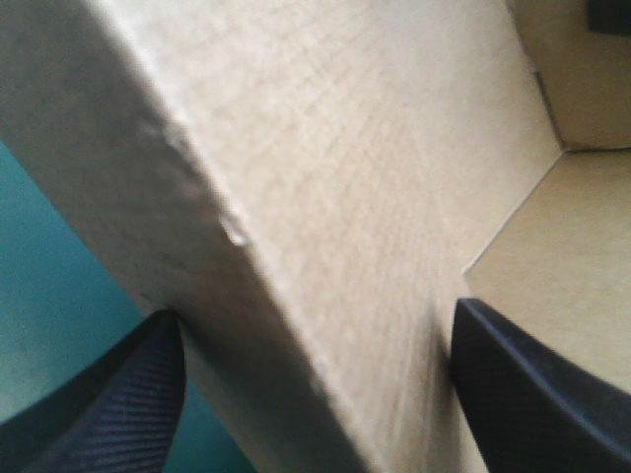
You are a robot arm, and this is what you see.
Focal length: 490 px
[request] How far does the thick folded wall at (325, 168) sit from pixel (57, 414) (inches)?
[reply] 2.4 inches
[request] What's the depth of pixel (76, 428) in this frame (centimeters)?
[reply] 7.1 centimeters
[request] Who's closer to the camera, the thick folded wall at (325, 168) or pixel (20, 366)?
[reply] the thick folded wall at (325, 168)
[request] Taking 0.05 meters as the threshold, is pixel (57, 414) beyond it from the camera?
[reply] yes
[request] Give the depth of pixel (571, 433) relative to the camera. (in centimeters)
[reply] 6.9 centimeters
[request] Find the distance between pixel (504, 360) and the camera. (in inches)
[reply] 3.6 inches
